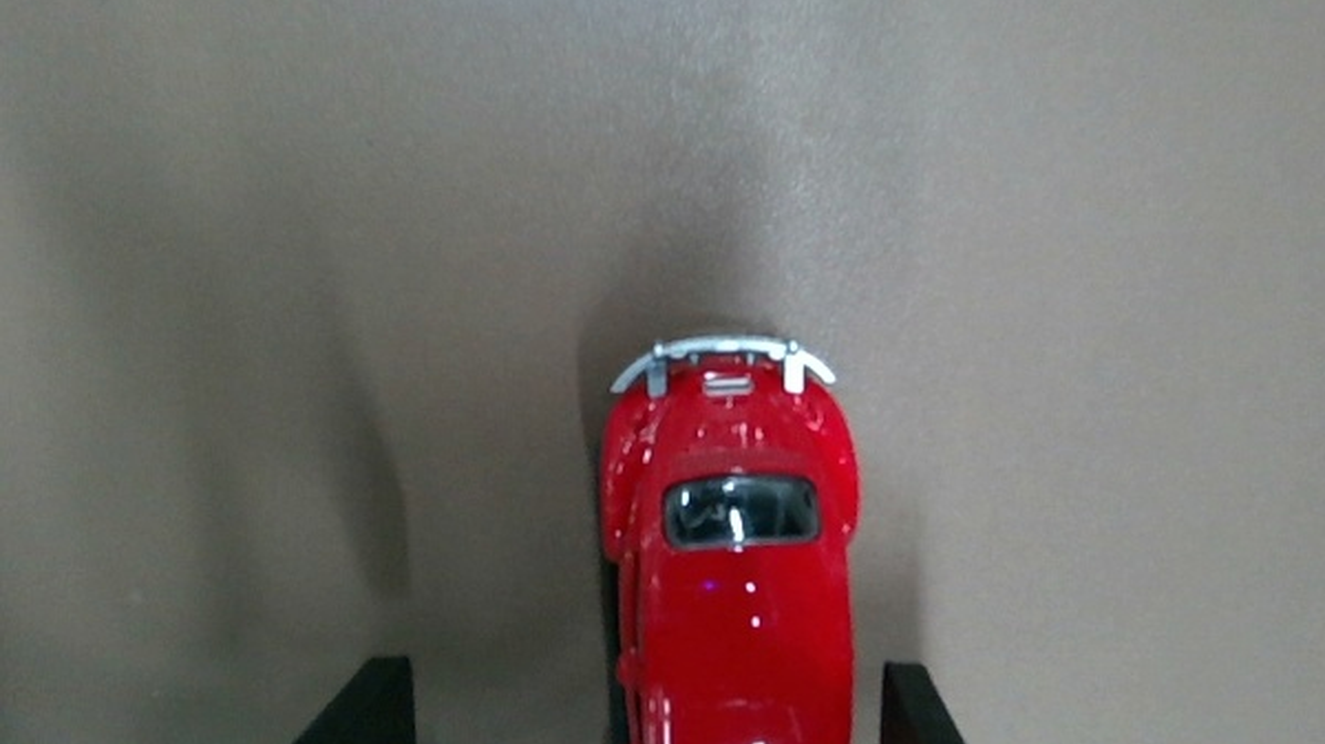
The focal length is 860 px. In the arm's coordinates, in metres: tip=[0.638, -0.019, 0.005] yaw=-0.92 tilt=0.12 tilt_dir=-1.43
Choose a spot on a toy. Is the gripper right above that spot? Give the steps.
Toy: pixel (729, 473)
Where the gripper would land: (655, 689)
Error right in the image ≈ 0.011 m
Error up in the image ≈ 0.051 m
Image right, in the arm's axes = (cos(yaw), sin(yaw)) = (cos(-0.92), sin(-0.92)) = (0.606, -0.796)
Image up, in the arm's axes = (-sin(yaw), cos(yaw)) = (0.796, 0.606)
Move = error right · image right + error up · image up = 0.011 · (0.606, -0.796) + 0.051 · (0.796, 0.606) = (0.047, 0.022) m
Goal = tip + move = (0.638, -0.019) + (0.047, 0.022) = (0.685, 0.003) m
Distance to move = √(0.047² + 0.022²) = 0.052 m
Lined up (within 0.02 m)? 0.052 ≥ 0.02, so no
